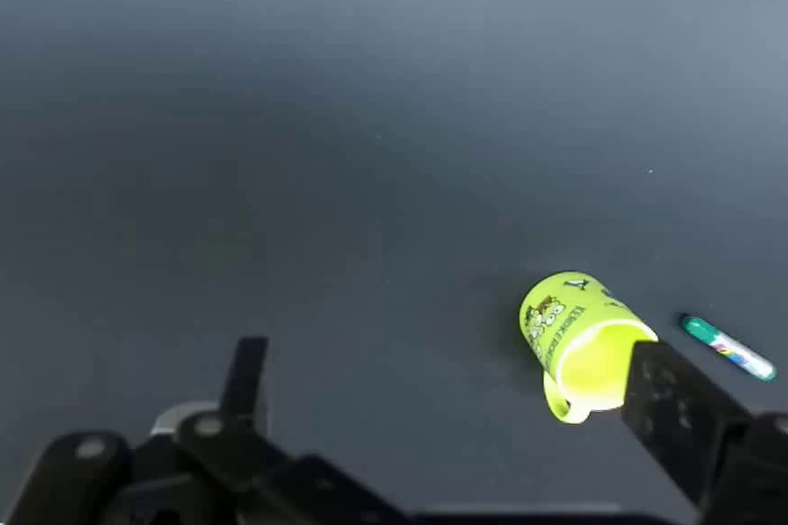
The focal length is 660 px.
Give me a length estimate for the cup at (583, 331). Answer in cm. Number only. 12.4
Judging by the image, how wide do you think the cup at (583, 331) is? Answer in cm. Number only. 8.6
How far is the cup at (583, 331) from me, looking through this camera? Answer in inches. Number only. 20.5
